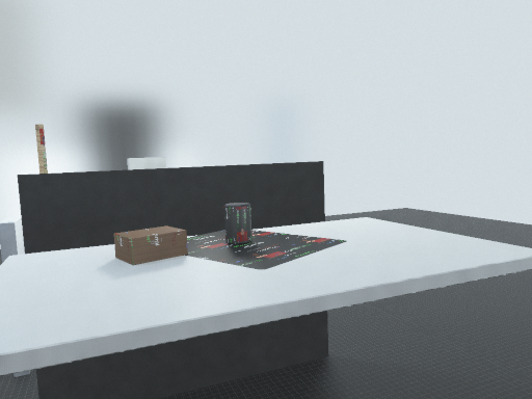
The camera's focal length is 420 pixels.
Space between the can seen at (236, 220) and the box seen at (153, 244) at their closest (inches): 5 inches
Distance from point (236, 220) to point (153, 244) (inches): 10 inches
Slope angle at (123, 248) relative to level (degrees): 90°
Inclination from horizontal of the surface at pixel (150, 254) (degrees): 90°
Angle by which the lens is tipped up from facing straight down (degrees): 84°
